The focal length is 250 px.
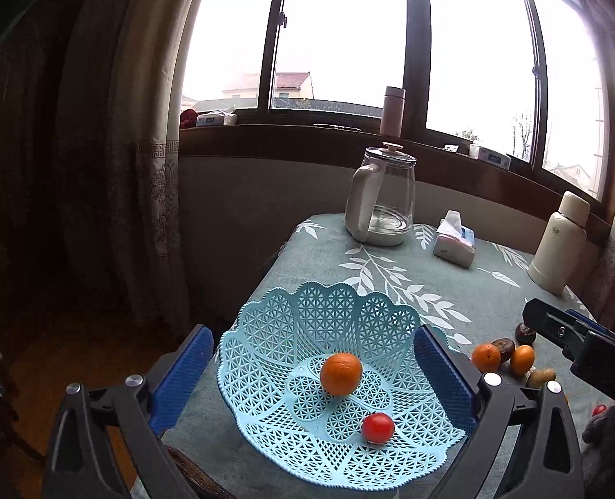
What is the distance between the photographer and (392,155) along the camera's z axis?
450 mm

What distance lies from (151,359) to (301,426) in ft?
3.690

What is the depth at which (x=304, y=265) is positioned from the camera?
39.3cm

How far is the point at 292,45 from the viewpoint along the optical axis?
2.383 ft

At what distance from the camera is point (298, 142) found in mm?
730

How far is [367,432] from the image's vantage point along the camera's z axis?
15.4 centimetres

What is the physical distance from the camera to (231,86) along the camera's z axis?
2.662 ft

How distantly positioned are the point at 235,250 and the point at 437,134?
2.832ft

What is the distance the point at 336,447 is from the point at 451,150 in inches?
31.35

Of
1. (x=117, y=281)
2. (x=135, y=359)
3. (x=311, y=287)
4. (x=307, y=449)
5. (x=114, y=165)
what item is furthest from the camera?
(x=117, y=281)

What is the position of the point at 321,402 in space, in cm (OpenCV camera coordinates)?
(1.2, 13.4, 19.3)

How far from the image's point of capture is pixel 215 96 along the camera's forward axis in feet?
2.743

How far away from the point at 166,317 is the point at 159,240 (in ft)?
1.234

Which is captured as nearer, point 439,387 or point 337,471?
point 439,387

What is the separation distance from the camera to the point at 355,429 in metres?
0.170

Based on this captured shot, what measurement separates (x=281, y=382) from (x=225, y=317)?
1004 millimetres

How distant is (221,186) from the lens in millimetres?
850

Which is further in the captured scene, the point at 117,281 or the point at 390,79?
the point at 117,281

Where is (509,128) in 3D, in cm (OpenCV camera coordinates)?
(77.2, -47.7, 64.6)

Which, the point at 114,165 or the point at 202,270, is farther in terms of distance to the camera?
the point at 202,270

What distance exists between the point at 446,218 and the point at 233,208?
695 mm

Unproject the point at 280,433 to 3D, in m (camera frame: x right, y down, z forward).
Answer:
(-0.021, 0.135, 0.149)

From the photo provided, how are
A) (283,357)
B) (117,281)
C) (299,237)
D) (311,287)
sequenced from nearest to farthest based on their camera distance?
(283,357), (311,287), (299,237), (117,281)
